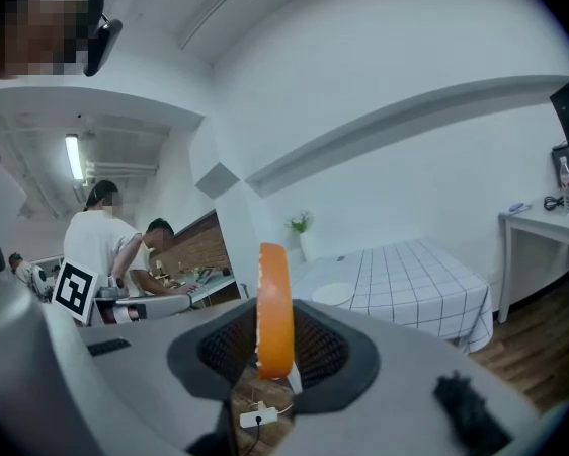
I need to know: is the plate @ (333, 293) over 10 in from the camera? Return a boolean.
true

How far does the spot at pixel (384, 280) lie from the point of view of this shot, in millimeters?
486 mm

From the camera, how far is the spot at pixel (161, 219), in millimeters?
1149 mm

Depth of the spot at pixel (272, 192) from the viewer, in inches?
46.0 in

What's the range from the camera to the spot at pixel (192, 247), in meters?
2.068 m

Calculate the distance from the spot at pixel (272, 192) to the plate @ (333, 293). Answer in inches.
34.4 in

